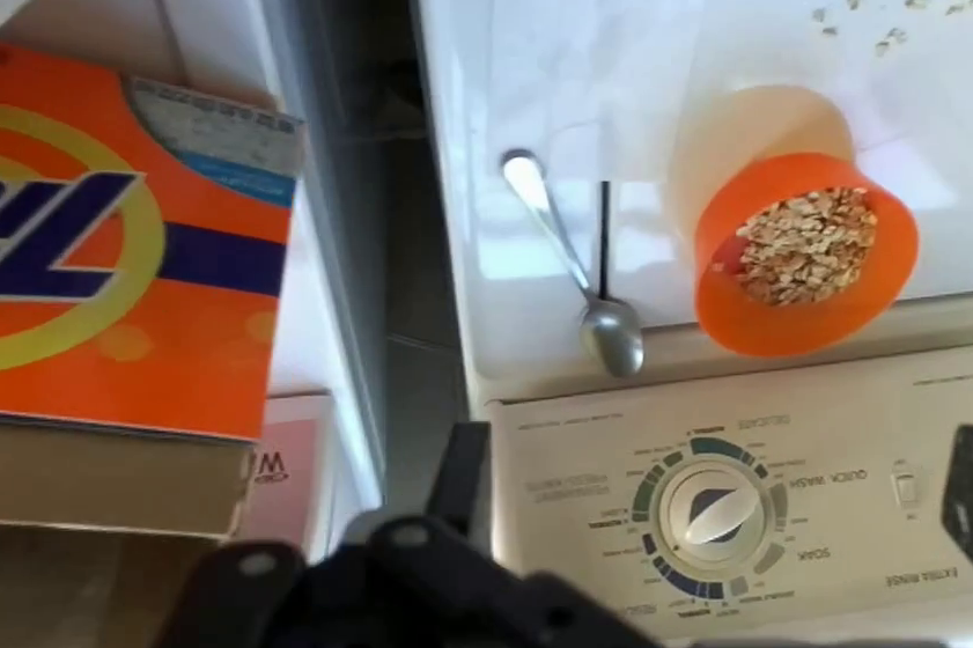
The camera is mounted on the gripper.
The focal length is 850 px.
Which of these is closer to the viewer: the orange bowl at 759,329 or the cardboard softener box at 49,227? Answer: the cardboard softener box
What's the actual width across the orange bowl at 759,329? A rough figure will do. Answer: 115 millimeters
